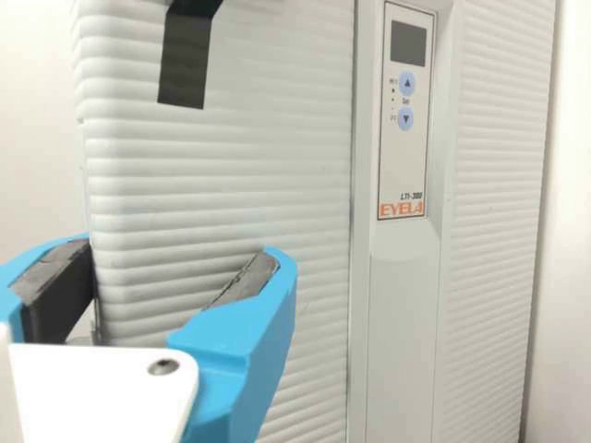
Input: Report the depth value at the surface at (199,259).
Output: 11.5 centimeters
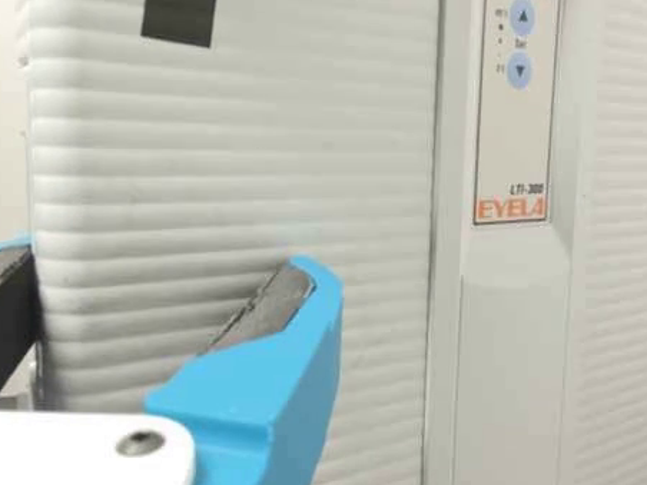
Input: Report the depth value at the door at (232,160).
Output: 11.6 centimeters
